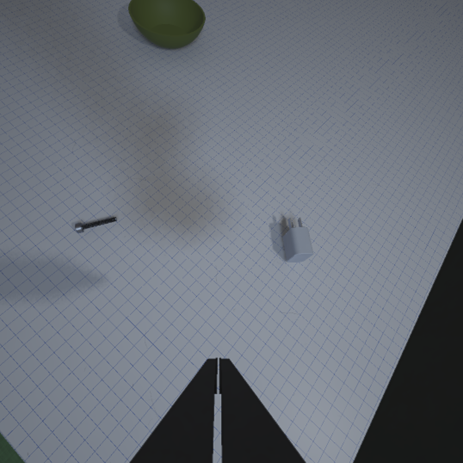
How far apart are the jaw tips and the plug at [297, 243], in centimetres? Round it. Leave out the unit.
19
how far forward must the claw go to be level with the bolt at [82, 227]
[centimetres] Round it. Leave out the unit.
16
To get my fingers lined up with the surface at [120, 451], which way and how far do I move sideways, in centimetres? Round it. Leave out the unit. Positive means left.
+8
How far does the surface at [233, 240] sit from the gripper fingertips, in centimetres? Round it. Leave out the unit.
19
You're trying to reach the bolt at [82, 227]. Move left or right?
left
